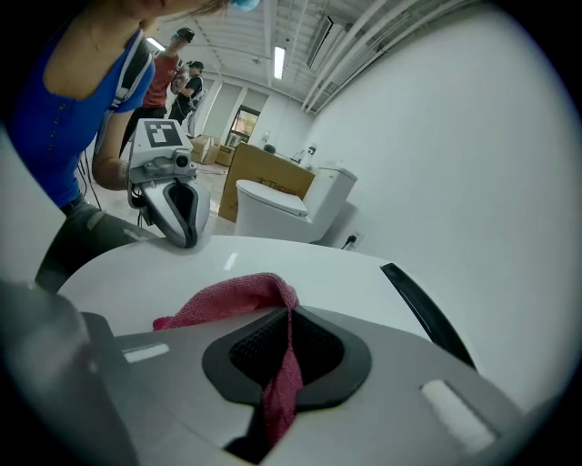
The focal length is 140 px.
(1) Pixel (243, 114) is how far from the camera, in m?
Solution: Roughly 3.302 meters.
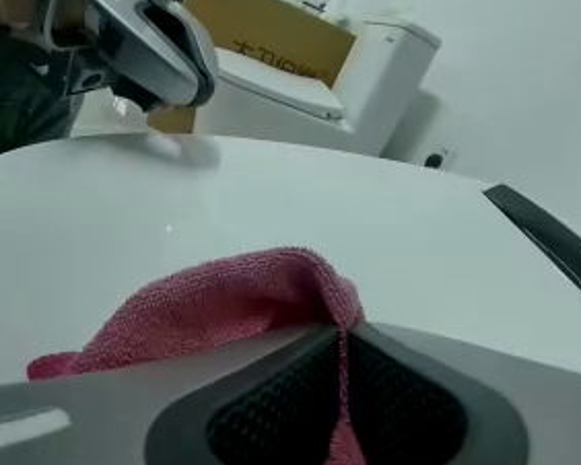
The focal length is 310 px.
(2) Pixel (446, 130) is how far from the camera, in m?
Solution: Roughly 0.745 meters.
